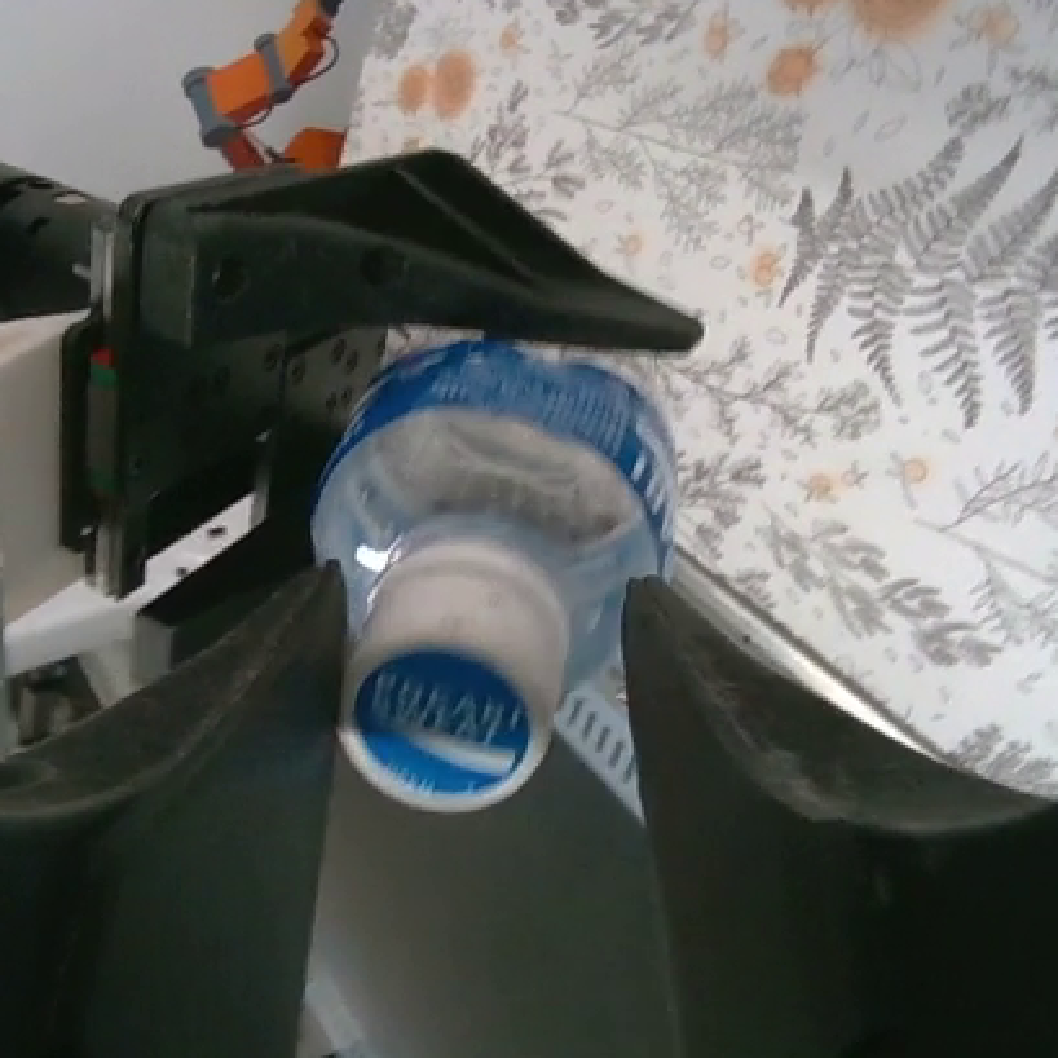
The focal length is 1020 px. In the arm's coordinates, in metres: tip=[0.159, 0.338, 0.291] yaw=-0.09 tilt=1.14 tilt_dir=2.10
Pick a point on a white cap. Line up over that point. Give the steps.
White cap: at (459, 655)
Going straight down, the gripper lands at: (484, 589)
Offset right in the picture ≈ 0.012 m (as if seen from straight overhead; perspective puts the point's pixel left of the landing spot)
Offset up in the picture ≈ -0.006 m
Picture right, in the arm's axes = (cos(yaw), sin(yaw)) = (cos(-0.09), sin(-0.09)) = (0.996, -0.090)
Picture up, in the arm's axes = (-sin(yaw), cos(yaw)) = (0.090, 0.996)
Move = offset right × picture right + offset up × picture up = 0.012 × (0.996, -0.090) + (-0.006) × (0.090, 0.996) = (0.011, -0.007) m
New position = tip + move = (0.159, 0.338) + (0.011, -0.007) = (0.170, 0.331) m
Length of the move = √(0.011² + (-0.007)²) = 0.013 m
Lined up before moving (within 0.02 m)? 0.013 < 0.02, so yes
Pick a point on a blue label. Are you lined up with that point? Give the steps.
Blue label: at (443, 723)
Going straight down, the gripper lands at: (484, 589)
Offset right in the picture ≈ 0.008 m (as if seen from straight overhead; perspective puts the point's pixel left of the landing spot)
Offset up in the picture ≈ -0.015 m
Picture right, in the arm's axes = (cos(yaw), sin(yaw)) = (cos(-0.09), sin(-0.09)) = (0.996, -0.090)
Picture up, in the arm's axes = (-sin(yaw), cos(yaw)) = (0.090, 0.996)
Move = offset right × picture right + offset up × picture up = 0.008 × (0.996, -0.090) + (-0.015) × (0.090, 0.996) = (0.007, -0.016) m
New position = tip + move = (0.159, 0.338) + (0.007, -0.016) = (0.166, 0.322) m
Length of the move = √(0.007² + (-0.016)²) = 0.017 m
Lined up (within 0.02 m)? 0.017 < 0.02, so yes
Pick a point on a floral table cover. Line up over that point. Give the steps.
Floral table cover: at (948, 120)
Going straight down, the gripper lands at: (484, 589)
Offset right in the picture ≈ -0.074 m (as if seen from straight overhead; perspective puts the point's pixel right of the landing spot)
Offset up in the picture ≈ 0.136 m
Picture right, in the arm's axes = (cos(yaw), sin(yaw)) = (cos(-0.09), sin(-0.09)) = (0.996, -0.090)
Picture up, in the arm's axes = (-sin(yaw), cos(yaw)) = (0.090, 0.996)
Move = offset right × picture right + offset up × picture up = -0.074 × (0.996, -0.090) + 0.136 × (0.090, 0.996) = (-0.061, 0.142) m
New position = tip + move = (0.159, 0.338) + (-0.061, 0.142) = (0.098, 0.480) m
Length of the move = √((-0.061)² + 0.142²) = 0.155 m
Lined up before moving (within 0.02 m)? 0.155 ≥ 0.02, so no
